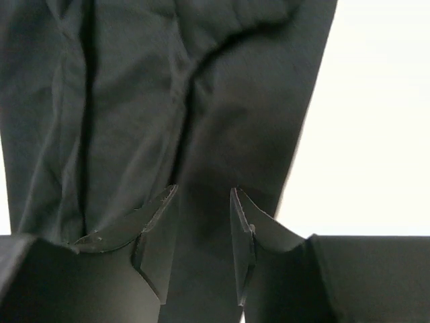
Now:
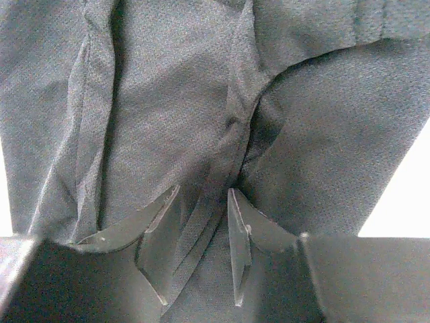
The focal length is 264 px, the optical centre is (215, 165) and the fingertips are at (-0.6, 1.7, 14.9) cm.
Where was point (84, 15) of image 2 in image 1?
[61, 30]
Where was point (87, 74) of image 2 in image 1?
[65, 76]
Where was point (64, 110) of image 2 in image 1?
[50, 108]
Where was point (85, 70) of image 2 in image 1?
[64, 73]
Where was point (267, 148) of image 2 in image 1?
[202, 124]
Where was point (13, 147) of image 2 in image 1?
[10, 144]
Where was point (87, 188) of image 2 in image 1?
[69, 172]
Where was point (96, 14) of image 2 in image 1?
[69, 29]
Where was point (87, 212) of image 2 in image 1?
[69, 194]
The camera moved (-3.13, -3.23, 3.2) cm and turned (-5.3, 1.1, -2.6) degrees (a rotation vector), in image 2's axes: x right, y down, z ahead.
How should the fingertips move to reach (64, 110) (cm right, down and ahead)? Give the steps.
In image 1: (50, 108)
Lens distortion: small
Without the rotation = (50, 108) rotated by (5.3, -1.1, 2.6) degrees = (42, 73)
Parallax in y = 73 - 110 = -37 px
Pixels from centre = 73 - 165 = -92 px
Depth = (focal length * move down - pixels from centre * move ahead) / parallax = (264 * (-3.23) - (-92) * 3.2) / (-37) = (-852.72 - (-294.4)) / (-37) = -558.32 / (-37) = 15.1 cm
Right of the camera = (x - centre x) * depth / focal length = (64 - 215) * 15.1 / 264 = -8.6 cm
Down from the camera = (y - centre y) * depth / focal length = (110 - 165) * 15.1 / 264 = -3.1 cm
Offset = (right, down, depth) - fingertips = (-8.6, -3.1, 15.1) - (-0.6, 1.7, 14.9) = (-8.0, -4.8, 0.2) cm
Would the fingertips close on that exact spot? no
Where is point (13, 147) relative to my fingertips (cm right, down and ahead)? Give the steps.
In image 1: (10, 144)
Lens distortion: small
Without the rotation = (10, 144) rotated by (5.3, -1.1, 2.6) degrees = (1, 109)
Parallax in y = 109 - 147 = -38 px
Pixels from centre = 109 - 165 = -56 px
Depth = (focal length * move down - pixels from centre * move ahead) / parallax = (264 * (-3.23) - (-56) * 3.2) / (-38) = (-852.72 - (-179.2)) / (-38) = -673.52 / (-38) = 17.7 cm
Right of the camera ≈ -13.7 cm
Down from the camera ≈ -1.3 cm
Offset = (right, down, depth) - fingertips = (-13.7, -1.3, 17.7) - (-0.6, 1.7, 14.9) = (-13.1, -3.0, 2.8) cm
Would the fingertips close on that exact spot? no
